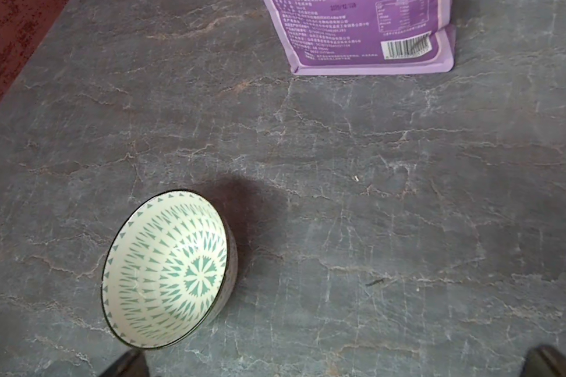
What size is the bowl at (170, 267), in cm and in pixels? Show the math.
True size: about 10.6 cm
Opposite edges: (128, 217), (200, 324)
Size in pixels = sqrt((200 - 128)^2 + (324 - 217)^2) = 129 px
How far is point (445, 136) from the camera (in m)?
0.350
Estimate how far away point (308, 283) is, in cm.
33.2
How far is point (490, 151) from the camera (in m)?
0.333
